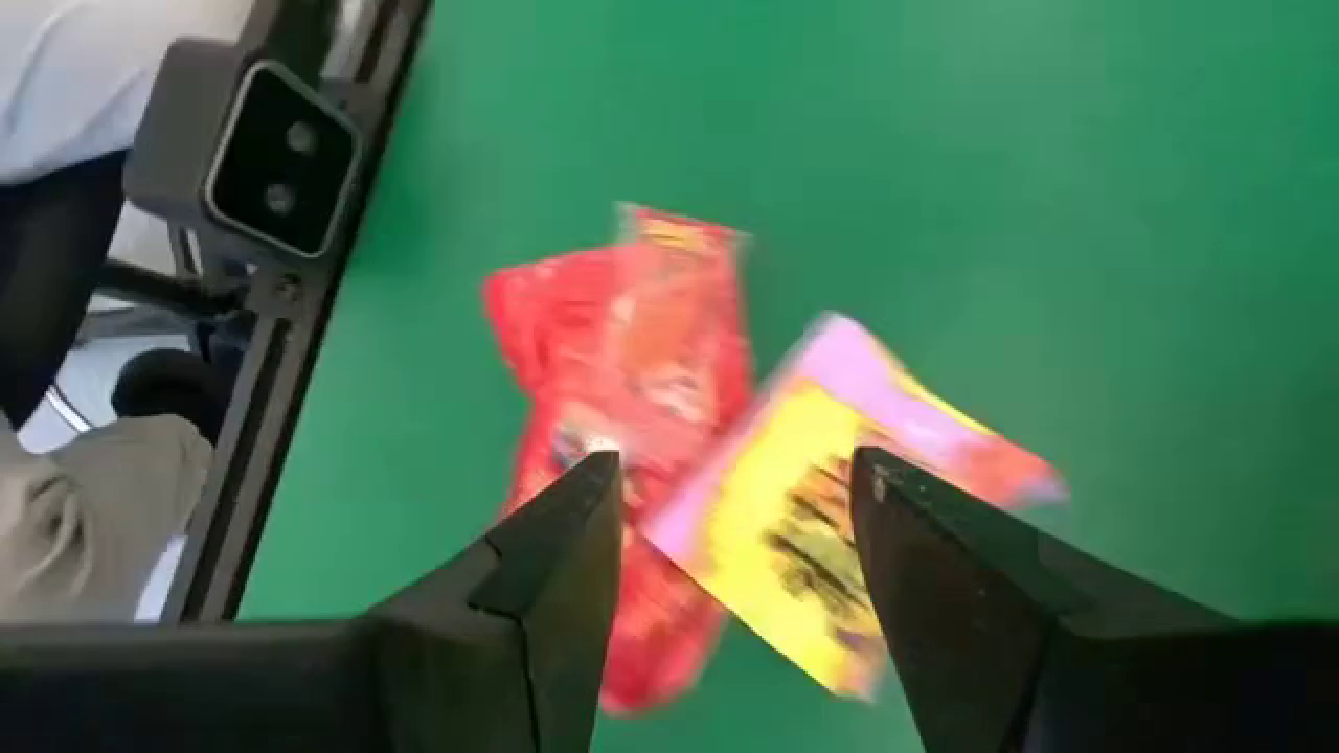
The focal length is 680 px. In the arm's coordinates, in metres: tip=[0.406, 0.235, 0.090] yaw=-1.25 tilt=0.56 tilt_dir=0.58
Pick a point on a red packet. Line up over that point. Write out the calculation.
Red packet: at (626, 398)
Going straight down, the gripper lands at: (752, 494)
Gap right in the image: about -0.033 m
Gap up in the image: about 0.025 m
Image right, in the arm's axes = (cos(yaw), sin(yaw)) = (cos(-1.25), sin(-1.25)) = (0.315, -0.949)
Image up, in the arm's axes = (-sin(yaw), cos(yaw)) = (0.949, 0.315)
Move = gap right * image right + gap up * image up = -0.033 * (0.315, -0.949) + 0.025 * (0.949, 0.315) = (0.013, 0.039) m
Goal = tip + move = (0.406, 0.235) + (0.013, 0.039) = (0.419, 0.274) m
Distance to move = sqrt(0.013^2 + 0.039^2) = 0.041 m
Lined up before moving (within 0.02 m)? 0.041 >= 0.02, so no
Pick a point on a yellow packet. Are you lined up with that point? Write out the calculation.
Yellow packet: at (779, 513)
Going straight down, the gripper lands at: (752, 494)
Gap right in the image: about 0.008 m
Gap up in the image: about -0.006 m
Image right, in the arm's axes = (cos(yaw), sin(yaw)) = (cos(-1.25), sin(-1.25)) = (0.315, -0.949)
Image up, in the arm's axes = (-sin(yaw), cos(yaw)) = (0.949, 0.315)
Move = gap right * image right + gap up * image up = 0.008 * (0.315, -0.949) + (-0.006) * (0.949, 0.315) = (-0.003, -0.009) m
Goal = tip + move = (0.406, 0.235) + (-0.003, -0.009) = (0.403, 0.226) m
Distance to move = sqrt((-0.003)^2 + (-0.009)^2) = 0.009 m
Lined up (within 0.02 m)? 0.009 < 0.02, so yes
